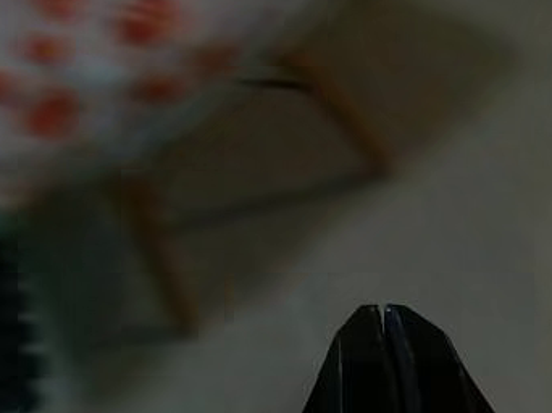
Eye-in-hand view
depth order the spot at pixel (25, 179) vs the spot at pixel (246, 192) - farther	the spot at pixel (246, 192)
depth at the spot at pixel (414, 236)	85 centimetres
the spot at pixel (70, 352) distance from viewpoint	91 centimetres
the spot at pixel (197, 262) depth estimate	92 centimetres
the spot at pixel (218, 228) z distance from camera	94 centimetres
